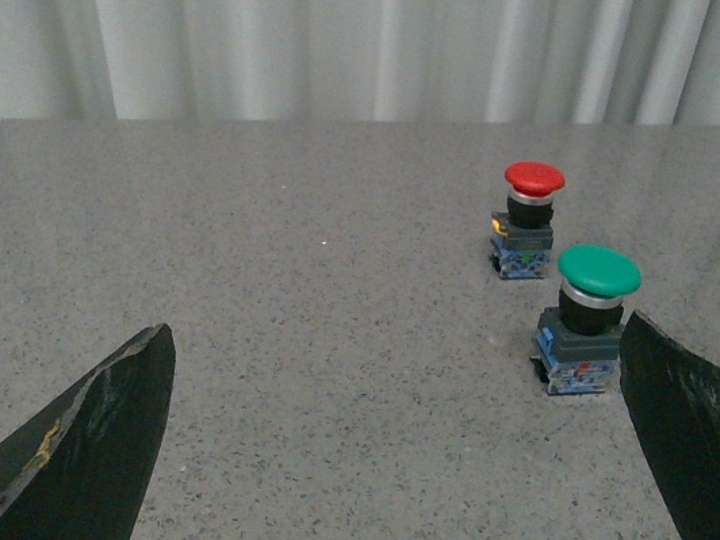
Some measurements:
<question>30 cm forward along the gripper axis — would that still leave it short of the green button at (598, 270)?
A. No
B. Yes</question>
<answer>A. No</answer>
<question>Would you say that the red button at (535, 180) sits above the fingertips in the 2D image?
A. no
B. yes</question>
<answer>B. yes</answer>
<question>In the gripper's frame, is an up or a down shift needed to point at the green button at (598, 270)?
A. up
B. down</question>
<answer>B. down</answer>
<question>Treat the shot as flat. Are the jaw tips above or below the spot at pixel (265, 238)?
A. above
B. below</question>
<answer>B. below</answer>
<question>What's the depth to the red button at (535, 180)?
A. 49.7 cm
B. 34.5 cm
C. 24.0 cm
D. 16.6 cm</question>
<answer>B. 34.5 cm</answer>
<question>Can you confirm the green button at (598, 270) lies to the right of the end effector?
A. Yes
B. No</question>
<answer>A. Yes</answer>
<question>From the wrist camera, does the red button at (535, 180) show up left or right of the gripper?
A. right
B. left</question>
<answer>A. right</answer>
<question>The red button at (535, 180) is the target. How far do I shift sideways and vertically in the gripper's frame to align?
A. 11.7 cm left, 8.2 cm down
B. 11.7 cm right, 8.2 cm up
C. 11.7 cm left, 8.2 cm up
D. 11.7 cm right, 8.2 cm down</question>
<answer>D. 11.7 cm right, 8.2 cm down</answer>
